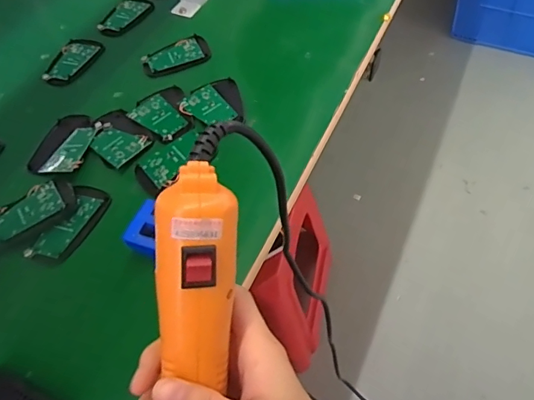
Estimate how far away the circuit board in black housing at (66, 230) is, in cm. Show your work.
Edges: (98, 189), (43, 258)
Real size ~ 9.8 cm
Size in pixels = sqrt((98 - 43)**2 + (258 - 189)**2) = 88 px
Focal length ~ 450 px
Depth = focal length * real size / size in pixels = 450 * 9.8 / 88 = 50.1 cm
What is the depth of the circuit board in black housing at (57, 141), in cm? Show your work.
Edges: (84, 114), (43, 174)
Real size ~ 9.3 cm
Size in pixels = sqrt((84 - 43)**2 + (174 - 114)**2) = 73 px
Depth = focal length * real size / size in pixels = 450 * 9.3 / 73 = 57.3 cm
